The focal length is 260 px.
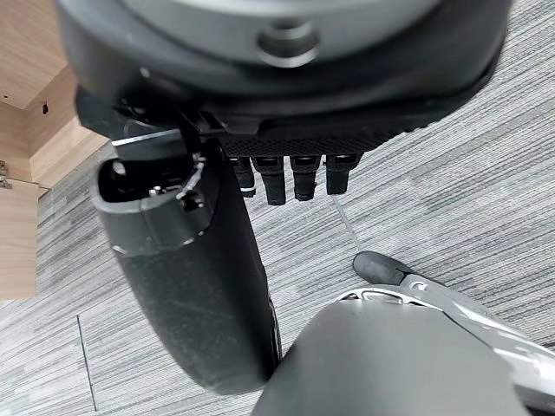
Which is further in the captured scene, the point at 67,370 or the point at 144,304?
the point at 67,370

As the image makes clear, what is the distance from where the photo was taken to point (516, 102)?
52.8 cm

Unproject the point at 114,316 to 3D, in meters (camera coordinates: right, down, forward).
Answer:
(-0.555, 0.346, 0.911)

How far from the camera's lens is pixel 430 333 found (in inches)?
4.48

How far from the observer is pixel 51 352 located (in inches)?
40.87

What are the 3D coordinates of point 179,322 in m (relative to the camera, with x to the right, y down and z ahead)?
(-0.026, 0.029, 0.072)

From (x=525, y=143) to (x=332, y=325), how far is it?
2.131ft

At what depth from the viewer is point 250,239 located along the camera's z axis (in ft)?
0.249

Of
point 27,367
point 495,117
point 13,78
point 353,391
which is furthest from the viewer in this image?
point 27,367

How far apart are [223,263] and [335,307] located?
2.87 inches

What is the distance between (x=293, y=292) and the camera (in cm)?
66.1

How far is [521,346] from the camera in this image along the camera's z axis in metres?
0.143

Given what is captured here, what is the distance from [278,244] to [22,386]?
1338 mm

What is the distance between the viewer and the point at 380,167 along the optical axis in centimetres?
61.0

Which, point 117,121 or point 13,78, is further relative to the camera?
point 13,78

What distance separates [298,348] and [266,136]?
3.05 inches

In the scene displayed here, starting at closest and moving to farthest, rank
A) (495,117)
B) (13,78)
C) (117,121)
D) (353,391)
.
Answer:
(117,121) < (353,391) < (495,117) < (13,78)

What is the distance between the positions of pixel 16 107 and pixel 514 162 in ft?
5.206

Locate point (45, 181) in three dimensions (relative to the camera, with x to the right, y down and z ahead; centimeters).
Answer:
(-89.1, -13.3, 102.9)

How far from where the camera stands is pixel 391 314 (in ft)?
0.385

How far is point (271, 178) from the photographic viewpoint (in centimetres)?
14.0

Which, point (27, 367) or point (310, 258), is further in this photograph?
point (27, 367)
